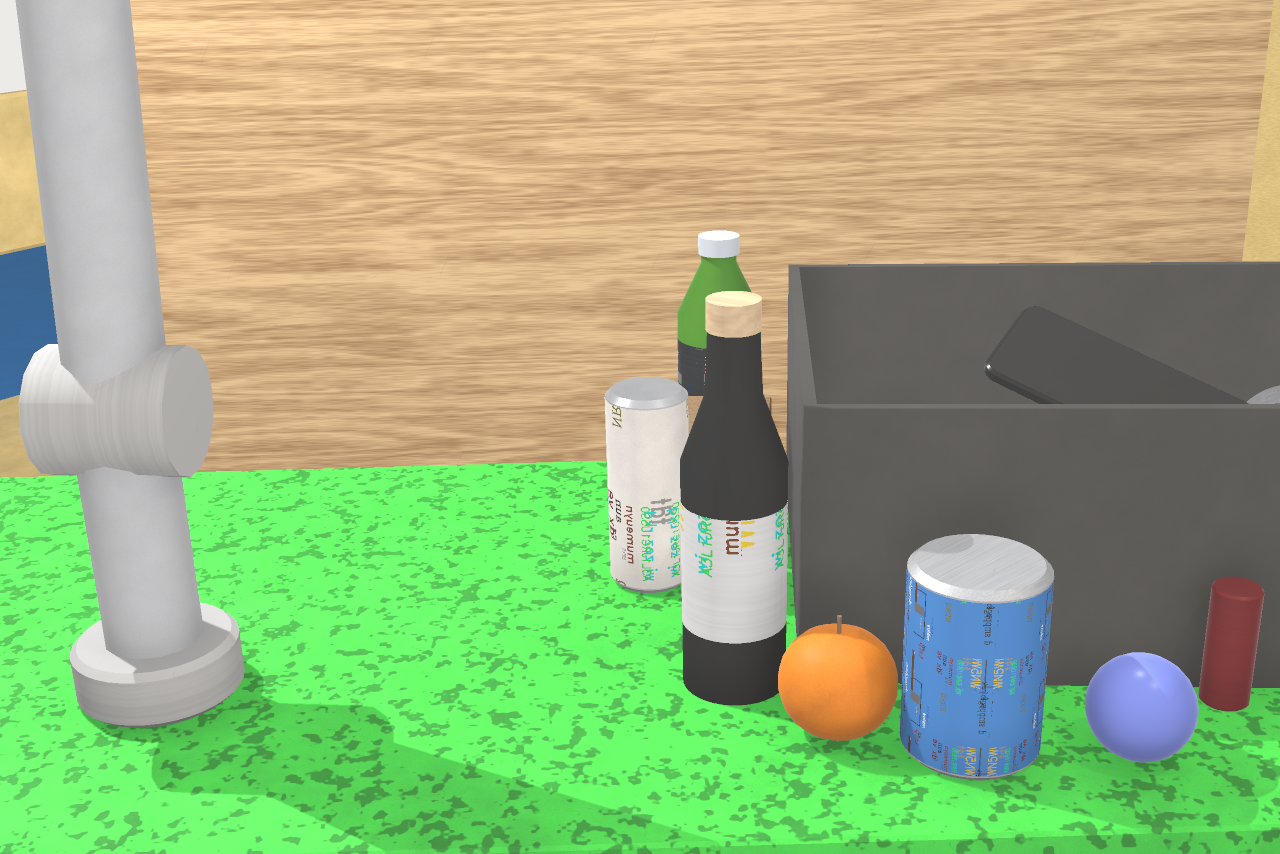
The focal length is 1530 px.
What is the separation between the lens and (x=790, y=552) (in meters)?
1.050

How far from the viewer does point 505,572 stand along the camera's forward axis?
3.386 ft

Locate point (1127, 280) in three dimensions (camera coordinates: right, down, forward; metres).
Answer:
(0.347, -0.104, 1.088)

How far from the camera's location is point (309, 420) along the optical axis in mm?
1520

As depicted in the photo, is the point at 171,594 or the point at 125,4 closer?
the point at 125,4

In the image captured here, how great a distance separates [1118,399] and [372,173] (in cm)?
78.2

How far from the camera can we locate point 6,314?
4031mm

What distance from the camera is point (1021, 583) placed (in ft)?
2.493

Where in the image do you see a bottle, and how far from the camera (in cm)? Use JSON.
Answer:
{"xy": [733, 518], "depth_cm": 82.5}

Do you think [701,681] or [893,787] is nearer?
[893,787]

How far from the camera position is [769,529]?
2.736ft

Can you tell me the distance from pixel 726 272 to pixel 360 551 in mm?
328

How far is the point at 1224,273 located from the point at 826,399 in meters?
0.294

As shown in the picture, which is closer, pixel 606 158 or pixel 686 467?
pixel 686 467

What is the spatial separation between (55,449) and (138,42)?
2.276ft

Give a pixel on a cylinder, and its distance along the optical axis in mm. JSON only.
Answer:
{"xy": [1231, 643], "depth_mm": 833}

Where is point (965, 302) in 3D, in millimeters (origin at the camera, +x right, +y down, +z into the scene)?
(235, -90, 1101)

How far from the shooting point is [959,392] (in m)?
1.126

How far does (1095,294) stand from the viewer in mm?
1093
